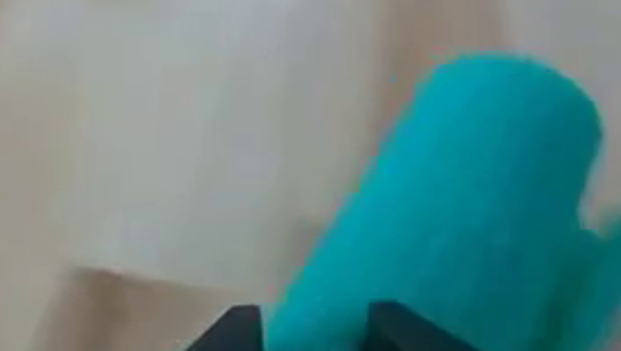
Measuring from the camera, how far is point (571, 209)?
5.38 inches

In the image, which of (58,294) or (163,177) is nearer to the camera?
(58,294)

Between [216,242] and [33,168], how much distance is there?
0.043m

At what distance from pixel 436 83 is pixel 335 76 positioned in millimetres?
45

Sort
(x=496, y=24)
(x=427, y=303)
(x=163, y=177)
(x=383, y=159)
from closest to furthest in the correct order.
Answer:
(x=427, y=303), (x=383, y=159), (x=163, y=177), (x=496, y=24)

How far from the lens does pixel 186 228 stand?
15.2 cm

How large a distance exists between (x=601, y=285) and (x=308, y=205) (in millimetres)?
59

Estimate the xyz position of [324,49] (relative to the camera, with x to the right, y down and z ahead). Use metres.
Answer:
(0.003, -0.031, 0.189)

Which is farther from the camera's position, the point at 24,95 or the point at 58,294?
the point at 24,95

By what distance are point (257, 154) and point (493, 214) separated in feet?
0.196

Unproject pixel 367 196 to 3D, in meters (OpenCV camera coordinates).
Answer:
(0.009, 0.004, 0.129)

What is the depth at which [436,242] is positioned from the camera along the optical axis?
0.392 feet

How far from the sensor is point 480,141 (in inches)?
5.20

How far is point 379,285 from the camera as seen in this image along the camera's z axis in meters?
0.114

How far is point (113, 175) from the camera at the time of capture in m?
0.158

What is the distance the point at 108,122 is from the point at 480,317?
9.4 cm

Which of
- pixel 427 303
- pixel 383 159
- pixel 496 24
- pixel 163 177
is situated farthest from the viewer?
pixel 496 24

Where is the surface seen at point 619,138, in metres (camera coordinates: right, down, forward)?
(0.072, -0.008, 0.183)

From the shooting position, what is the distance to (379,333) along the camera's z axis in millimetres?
94

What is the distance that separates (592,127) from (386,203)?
1.77 inches

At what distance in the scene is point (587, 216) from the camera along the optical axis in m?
0.167

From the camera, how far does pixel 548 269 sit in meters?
0.131

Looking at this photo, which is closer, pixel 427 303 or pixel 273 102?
pixel 427 303
